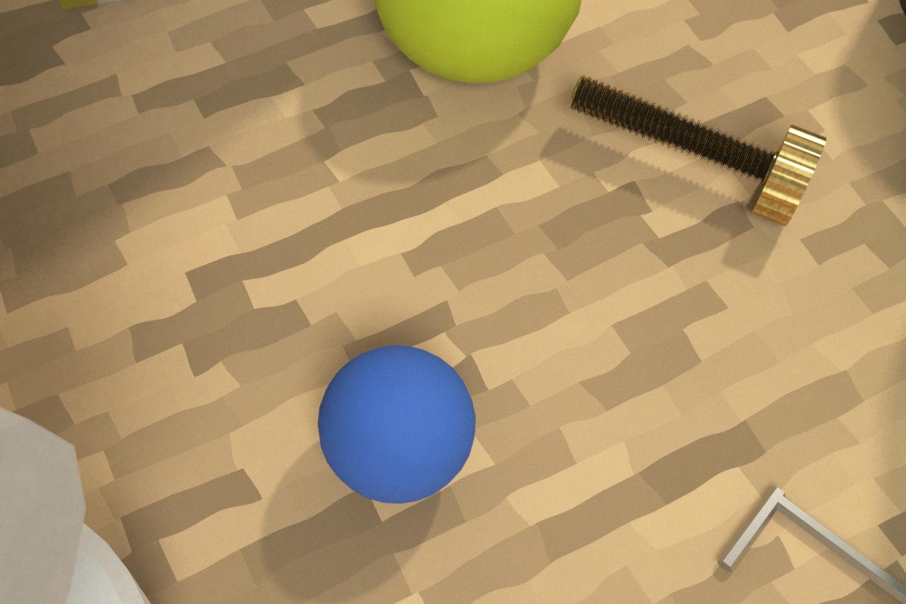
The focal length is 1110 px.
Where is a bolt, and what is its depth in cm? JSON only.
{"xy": [773, 170], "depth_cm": 32.3}
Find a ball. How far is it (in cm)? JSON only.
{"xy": [396, 424], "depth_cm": 26.2}
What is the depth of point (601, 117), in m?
0.346
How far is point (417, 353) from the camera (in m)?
0.275
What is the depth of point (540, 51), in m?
0.339
